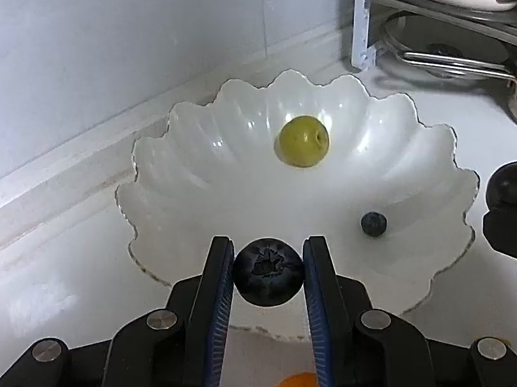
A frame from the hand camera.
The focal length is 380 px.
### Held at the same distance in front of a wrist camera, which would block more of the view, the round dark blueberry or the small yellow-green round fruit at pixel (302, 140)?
The small yellow-green round fruit

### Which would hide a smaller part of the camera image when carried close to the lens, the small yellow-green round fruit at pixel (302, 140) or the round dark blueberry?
The round dark blueberry

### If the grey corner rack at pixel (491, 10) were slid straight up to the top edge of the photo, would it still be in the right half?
Yes

